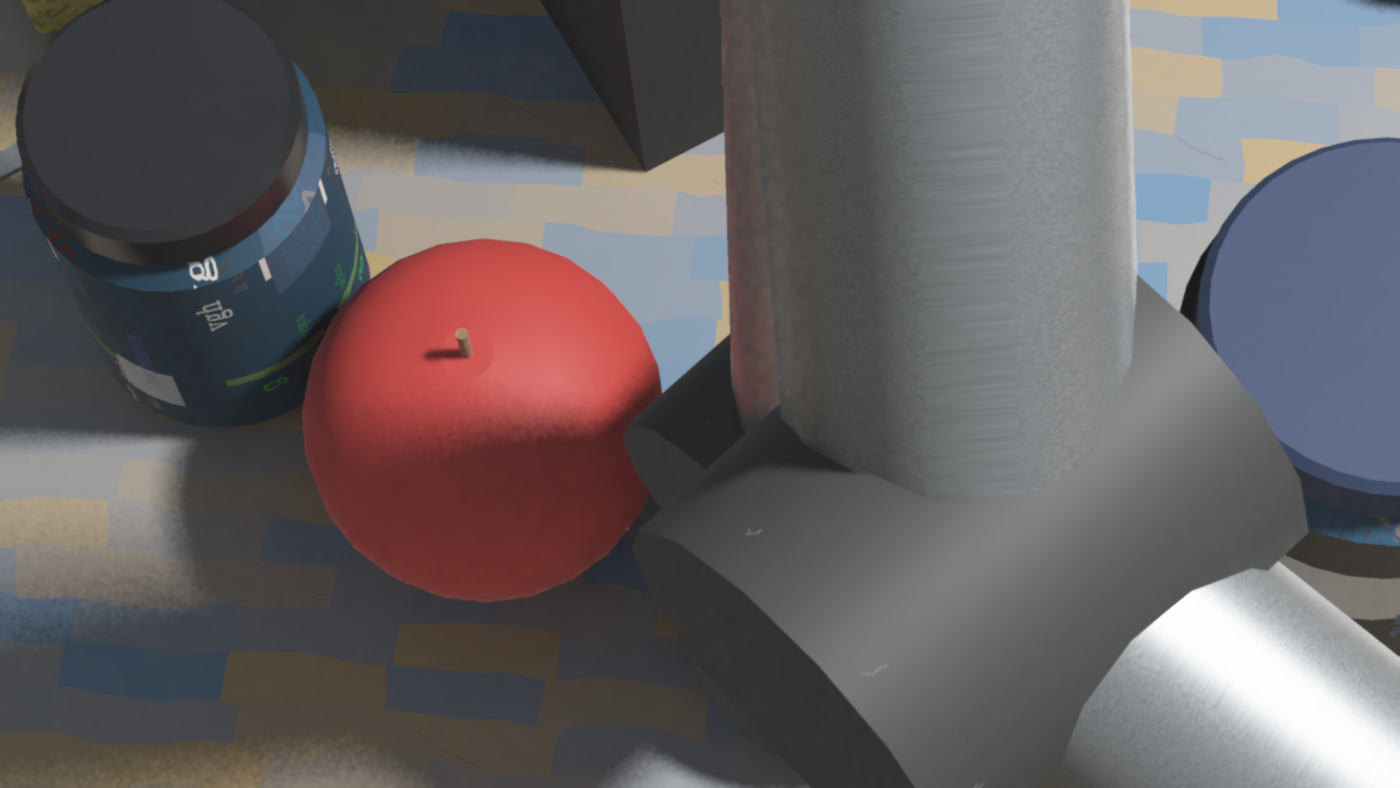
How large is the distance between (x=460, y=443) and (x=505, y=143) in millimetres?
123

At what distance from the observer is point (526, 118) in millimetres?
903

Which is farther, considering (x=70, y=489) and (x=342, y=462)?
(x=70, y=489)

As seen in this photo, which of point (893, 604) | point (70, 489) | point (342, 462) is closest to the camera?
point (893, 604)

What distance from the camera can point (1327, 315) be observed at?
755 mm

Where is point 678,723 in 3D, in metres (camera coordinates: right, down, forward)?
(-0.005, 0.071, 0.844)

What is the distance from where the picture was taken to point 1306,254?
2.495ft

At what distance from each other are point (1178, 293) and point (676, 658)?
141 mm

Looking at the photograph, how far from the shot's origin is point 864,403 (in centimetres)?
49.0

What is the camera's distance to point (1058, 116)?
0.471 meters

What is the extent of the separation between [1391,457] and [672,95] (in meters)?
0.203

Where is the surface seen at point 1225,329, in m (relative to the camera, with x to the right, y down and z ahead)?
(0.102, -0.013, 0.755)

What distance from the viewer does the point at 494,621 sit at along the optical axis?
33.66 inches

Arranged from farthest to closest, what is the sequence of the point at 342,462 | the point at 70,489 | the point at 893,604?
the point at 70,489
the point at 342,462
the point at 893,604

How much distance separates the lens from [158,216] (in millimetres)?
786

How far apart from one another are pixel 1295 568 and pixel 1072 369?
30.4 centimetres

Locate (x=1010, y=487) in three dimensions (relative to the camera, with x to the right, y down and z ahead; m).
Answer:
(0.039, 0.012, 0.492)

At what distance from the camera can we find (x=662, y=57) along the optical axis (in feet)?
2.794

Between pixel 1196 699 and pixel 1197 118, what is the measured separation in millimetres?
406

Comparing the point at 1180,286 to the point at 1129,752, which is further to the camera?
the point at 1180,286

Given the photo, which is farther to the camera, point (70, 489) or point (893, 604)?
point (70, 489)

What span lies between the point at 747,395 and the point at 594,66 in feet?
0.647

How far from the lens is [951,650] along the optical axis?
0.489 metres
